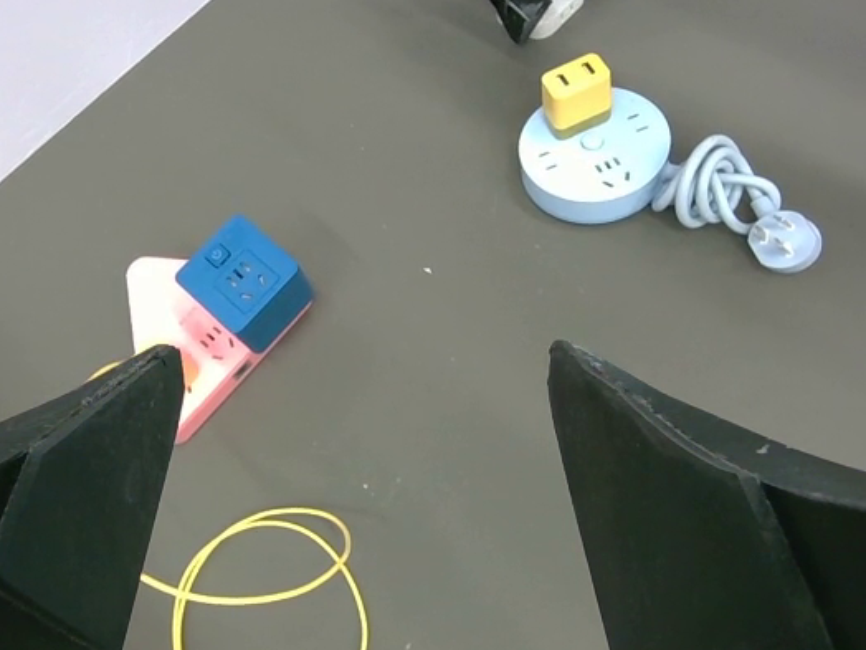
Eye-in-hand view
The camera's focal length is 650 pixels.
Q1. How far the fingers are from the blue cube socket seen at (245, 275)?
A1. 26.1 centimeters

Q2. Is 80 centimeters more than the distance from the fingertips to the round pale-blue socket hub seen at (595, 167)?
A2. Yep

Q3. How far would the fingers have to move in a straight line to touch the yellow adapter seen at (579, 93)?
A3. 33.6 centimeters

